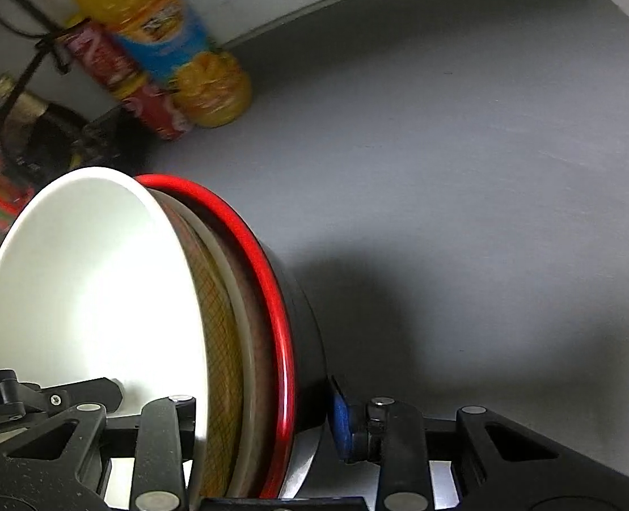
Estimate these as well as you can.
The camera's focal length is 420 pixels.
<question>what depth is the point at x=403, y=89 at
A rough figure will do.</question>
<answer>0.36 m or so.</answer>
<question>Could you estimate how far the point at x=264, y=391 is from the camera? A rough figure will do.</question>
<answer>Close to 0.11 m.</answer>
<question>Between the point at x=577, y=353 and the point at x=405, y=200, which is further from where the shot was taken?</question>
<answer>Looks like the point at x=405, y=200.</answer>
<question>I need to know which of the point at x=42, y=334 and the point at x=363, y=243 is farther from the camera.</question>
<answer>The point at x=363, y=243, I'd say.</answer>
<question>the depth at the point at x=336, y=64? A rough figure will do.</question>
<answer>Roughly 0.41 m.</answer>
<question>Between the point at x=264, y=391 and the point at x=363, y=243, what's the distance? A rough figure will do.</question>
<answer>~0.21 m</answer>
